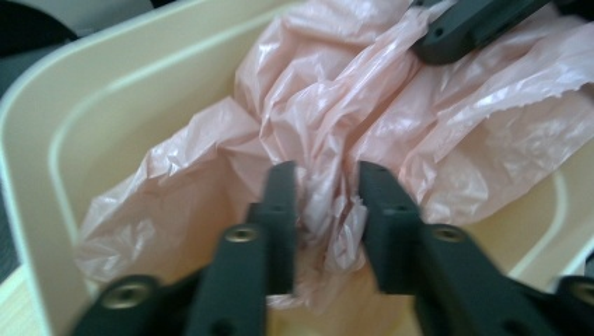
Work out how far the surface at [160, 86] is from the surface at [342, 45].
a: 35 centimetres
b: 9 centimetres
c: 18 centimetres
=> b
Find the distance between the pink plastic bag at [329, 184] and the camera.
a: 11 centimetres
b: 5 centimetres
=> a
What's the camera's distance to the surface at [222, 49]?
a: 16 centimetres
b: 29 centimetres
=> a
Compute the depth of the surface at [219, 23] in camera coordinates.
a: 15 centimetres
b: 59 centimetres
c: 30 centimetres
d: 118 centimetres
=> a
